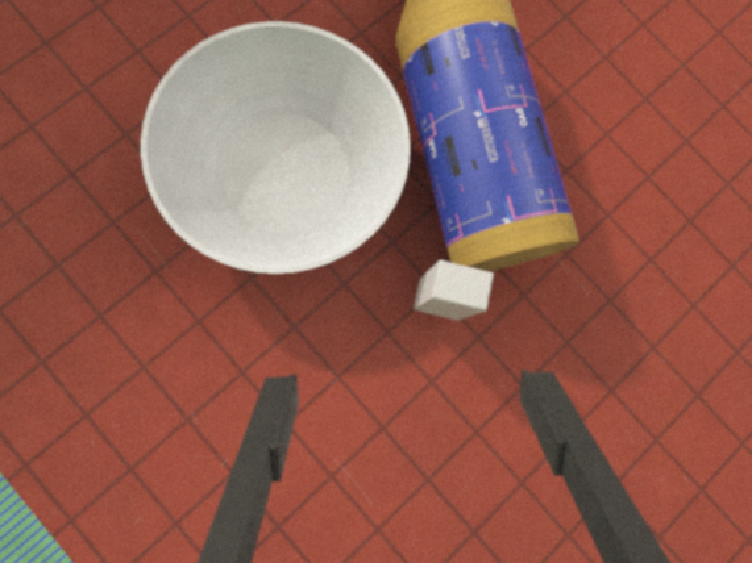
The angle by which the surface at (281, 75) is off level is 55°.
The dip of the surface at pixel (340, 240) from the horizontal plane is 61°.
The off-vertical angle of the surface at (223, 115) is 38°.
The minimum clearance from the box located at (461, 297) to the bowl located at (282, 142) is 3 centimeters.
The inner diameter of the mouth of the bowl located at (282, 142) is 13 centimeters.
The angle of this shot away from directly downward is 9°.
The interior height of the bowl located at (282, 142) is 5 centimeters.
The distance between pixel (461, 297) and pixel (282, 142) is 15 centimeters.
